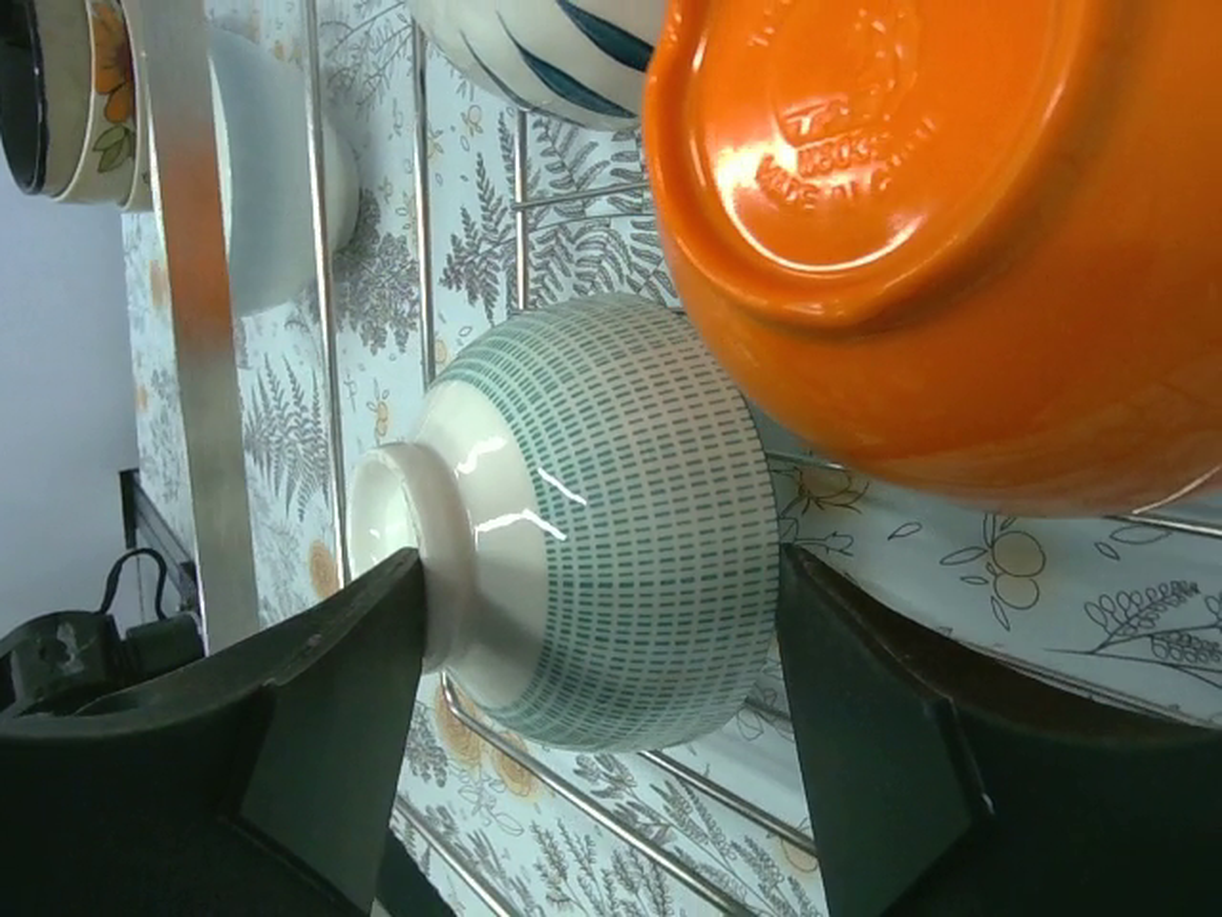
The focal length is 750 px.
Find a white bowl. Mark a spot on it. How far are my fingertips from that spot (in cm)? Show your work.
Where the fingertips would meet: pixel (604, 563), depth ≈ 14.9 cm
White bowl: pixel (579, 488), depth ≈ 13.2 cm
Forward = object depth - fingertip depth = 13.2 - 14.9 = -1.7 cm
Right of the fingertips ≈ -0.4 cm
Down from the fingertips ≈ -1.5 cm
Distance = √(forward² + right² + down²) = √((-1.7)² + (-0.4)² + (-1.5)²) = 2.3 cm
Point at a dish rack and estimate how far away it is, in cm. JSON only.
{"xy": [205, 344], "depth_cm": 18.1}
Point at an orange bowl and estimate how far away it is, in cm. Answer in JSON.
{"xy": [940, 211], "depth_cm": 7.4}
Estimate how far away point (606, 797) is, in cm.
26.4
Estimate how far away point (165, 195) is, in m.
0.170
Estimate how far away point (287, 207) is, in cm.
29.3
